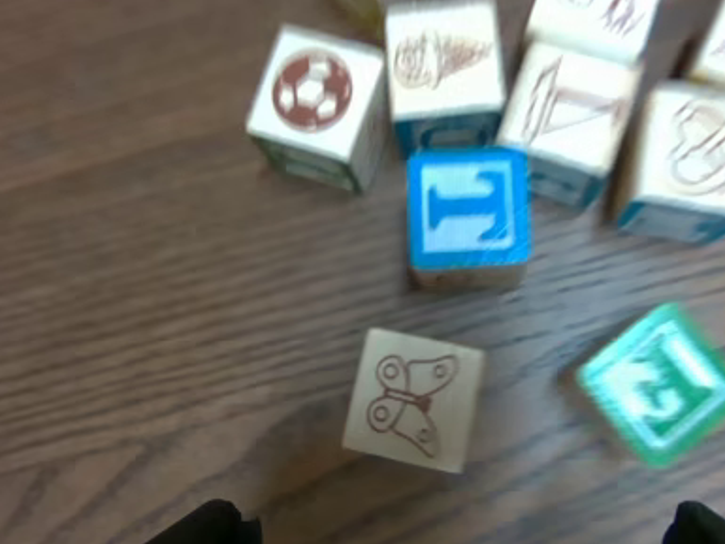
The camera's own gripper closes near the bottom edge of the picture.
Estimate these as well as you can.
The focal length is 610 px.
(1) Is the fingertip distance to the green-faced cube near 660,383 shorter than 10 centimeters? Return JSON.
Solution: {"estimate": true}
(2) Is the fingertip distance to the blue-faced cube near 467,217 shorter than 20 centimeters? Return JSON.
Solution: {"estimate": true}
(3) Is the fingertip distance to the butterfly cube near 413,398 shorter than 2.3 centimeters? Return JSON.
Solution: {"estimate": false}
